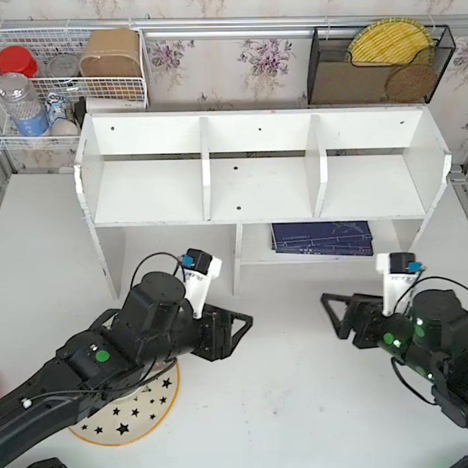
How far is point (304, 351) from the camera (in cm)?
91.9
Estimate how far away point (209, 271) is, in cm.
68.8
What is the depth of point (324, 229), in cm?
92.5
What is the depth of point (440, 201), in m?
0.797
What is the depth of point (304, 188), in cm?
86.5
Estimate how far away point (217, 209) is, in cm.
82.9
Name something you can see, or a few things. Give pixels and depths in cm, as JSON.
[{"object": "round brown coaster", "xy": [411, 83], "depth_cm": 98.9}, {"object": "black mesh basket", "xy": [335, 80], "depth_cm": 97.4}]
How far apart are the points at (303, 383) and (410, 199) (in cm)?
38.3
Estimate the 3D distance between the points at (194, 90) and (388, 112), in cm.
46.9
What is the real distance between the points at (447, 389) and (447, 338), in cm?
6.4
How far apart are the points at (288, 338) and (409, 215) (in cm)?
32.6
